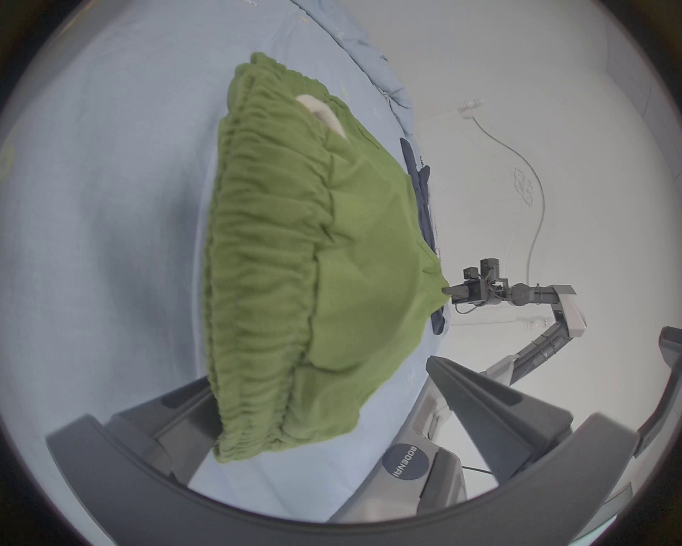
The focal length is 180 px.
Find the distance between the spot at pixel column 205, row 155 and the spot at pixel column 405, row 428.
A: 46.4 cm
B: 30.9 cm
A
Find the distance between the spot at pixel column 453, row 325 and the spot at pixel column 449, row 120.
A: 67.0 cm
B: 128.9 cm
B
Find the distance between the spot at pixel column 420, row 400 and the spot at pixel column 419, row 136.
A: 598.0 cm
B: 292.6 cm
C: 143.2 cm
C
